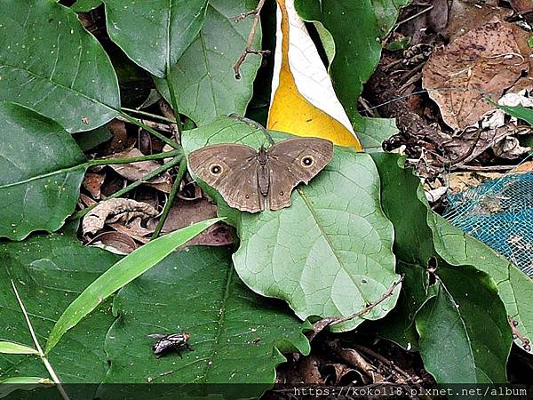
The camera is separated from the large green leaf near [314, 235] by thirty-six centimetres.
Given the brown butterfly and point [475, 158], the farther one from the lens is point [475, 158].
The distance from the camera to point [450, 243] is thirty-seven centimetres.
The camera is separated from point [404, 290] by thirty-six centimetres.
